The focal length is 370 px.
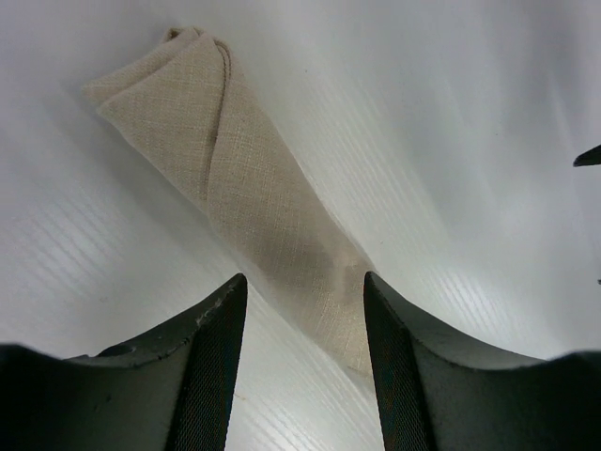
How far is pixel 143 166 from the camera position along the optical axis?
15.8 cm

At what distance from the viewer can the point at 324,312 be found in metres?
0.210

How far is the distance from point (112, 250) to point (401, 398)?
0.134 meters

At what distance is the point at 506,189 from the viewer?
10.28 inches

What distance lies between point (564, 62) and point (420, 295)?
0.632 ft

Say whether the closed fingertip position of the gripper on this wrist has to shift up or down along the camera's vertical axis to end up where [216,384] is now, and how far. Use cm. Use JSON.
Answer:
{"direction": "down", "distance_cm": 2.4}

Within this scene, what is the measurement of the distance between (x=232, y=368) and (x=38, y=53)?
0.439ft

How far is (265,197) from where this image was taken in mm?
174

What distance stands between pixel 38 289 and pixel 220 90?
0.113 m

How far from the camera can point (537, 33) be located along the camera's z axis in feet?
0.782

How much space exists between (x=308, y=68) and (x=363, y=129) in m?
0.044

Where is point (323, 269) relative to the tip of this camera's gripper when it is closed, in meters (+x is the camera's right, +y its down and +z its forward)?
(0.011, 0.004, 0.051)

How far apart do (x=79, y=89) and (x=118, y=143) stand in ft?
0.078

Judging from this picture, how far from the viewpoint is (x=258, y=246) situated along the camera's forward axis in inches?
7.18

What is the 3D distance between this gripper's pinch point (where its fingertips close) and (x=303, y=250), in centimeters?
4.3

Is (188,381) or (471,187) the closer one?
(188,381)

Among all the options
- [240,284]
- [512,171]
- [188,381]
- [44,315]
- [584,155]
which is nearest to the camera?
[188,381]

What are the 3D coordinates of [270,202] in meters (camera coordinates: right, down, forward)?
(-0.017, -0.012, 0.176)

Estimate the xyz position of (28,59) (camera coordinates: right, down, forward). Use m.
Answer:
(-0.101, -0.061, 0.133)

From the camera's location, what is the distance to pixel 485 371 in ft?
0.150

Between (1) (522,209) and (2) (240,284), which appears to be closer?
(2) (240,284)

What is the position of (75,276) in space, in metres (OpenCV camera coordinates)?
(-0.099, 0.021, 0.156)

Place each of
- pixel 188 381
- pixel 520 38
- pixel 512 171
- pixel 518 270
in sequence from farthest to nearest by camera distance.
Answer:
1. pixel 518 270
2. pixel 512 171
3. pixel 520 38
4. pixel 188 381

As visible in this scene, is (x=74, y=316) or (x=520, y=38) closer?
(x=74, y=316)

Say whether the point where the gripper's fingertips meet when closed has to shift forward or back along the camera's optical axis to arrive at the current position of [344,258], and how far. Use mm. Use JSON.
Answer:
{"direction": "forward", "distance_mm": 58}

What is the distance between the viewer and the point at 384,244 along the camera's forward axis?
0.739ft

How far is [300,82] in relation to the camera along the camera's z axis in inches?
7.03
